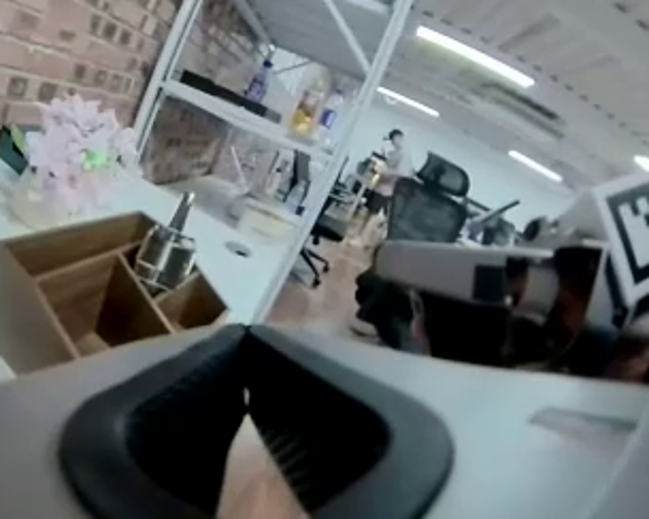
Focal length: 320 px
Compute the depth of the container near column 98, row 288 in camera coordinates. Report lengths in centimeters. A rough figure will do.
Answer:
Around 26 centimeters.
So how much further back is point column 5, row 67 than point column 56, row 379, then? Report lengths in centimeters. A rough figure will do.
Answer:
Around 25 centimeters.
how far away is point column 181, row 296 from the camera in this shot
Report lengths in centimeters. A rough figure will do.
Answer:
Around 34 centimeters.
How far back from the lens is point column 37, row 317? Report lengths in centimeters. A rough figure will do.
Answer:
Around 18 centimeters.
Say the depth of point column 120, row 324. Report lengths in centimeters. A rough figure will do.
Answer:
Around 28 centimeters.
